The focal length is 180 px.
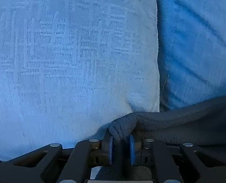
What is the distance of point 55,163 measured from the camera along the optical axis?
0.081 meters

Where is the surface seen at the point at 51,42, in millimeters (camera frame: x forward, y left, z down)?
(124, 47, -37)

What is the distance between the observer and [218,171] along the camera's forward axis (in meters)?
0.062

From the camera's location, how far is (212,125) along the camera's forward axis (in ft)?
0.533

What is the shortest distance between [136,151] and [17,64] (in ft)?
0.349

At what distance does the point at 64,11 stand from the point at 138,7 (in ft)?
0.210

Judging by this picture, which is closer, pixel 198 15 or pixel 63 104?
pixel 63 104

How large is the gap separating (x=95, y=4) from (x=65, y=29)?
0.030 meters

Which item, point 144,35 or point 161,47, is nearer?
point 144,35

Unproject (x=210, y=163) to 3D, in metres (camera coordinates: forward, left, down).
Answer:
(0.076, -0.050, 0.038)

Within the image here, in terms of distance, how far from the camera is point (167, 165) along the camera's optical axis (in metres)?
0.073

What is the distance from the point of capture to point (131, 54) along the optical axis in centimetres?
15.1

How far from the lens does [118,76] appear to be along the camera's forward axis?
0.150 metres

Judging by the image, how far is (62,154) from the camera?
0.300 feet

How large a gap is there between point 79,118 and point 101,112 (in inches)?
0.76

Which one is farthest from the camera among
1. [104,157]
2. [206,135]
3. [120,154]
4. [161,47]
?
[161,47]

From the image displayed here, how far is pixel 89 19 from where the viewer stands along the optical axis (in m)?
0.128

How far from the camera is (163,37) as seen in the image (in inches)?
7.11

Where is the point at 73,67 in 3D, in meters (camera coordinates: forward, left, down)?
(0.136, 0.031, -0.019)

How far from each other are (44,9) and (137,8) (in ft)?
0.256

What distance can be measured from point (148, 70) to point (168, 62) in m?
0.043

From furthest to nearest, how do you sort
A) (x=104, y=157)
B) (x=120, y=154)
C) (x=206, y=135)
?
(x=206, y=135) > (x=120, y=154) > (x=104, y=157)

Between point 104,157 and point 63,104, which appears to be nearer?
point 104,157
